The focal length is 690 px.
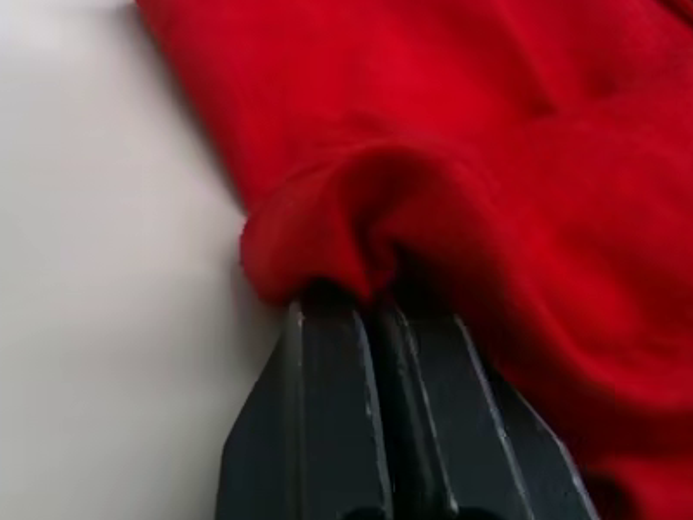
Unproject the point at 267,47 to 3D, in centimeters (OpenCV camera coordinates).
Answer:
(-1.3, -3.6, 11.4)

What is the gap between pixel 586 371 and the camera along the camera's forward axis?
74mm

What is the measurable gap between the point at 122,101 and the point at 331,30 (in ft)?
0.127

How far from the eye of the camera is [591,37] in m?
0.136

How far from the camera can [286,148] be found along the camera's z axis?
0.106 metres

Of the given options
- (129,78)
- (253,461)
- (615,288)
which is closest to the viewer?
(253,461)

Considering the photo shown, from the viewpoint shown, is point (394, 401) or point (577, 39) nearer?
point (394, 401)

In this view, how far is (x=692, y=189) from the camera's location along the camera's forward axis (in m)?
0.099

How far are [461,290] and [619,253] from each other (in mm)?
27

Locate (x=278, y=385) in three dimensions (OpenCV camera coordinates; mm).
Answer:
(-7, 12, 68)

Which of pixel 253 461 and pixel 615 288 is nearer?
pixel 253 461

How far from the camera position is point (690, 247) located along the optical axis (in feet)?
0.300

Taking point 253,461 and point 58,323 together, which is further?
point 58,323

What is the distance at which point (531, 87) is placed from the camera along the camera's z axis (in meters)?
0.124

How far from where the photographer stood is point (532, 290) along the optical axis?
75mm

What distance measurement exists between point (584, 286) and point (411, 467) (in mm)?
37

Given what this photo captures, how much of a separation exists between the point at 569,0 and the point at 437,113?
0.046m

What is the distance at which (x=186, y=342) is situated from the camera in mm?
96

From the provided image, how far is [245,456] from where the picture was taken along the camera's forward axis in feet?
0.202

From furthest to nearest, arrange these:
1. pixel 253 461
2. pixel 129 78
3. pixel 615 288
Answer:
pixel 129 78 → pixel 615 288 → pixel 253 461

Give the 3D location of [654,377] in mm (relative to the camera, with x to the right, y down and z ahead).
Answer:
(33, 13, 79)

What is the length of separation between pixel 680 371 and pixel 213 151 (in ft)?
0.254

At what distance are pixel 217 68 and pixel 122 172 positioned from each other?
2.3 cm
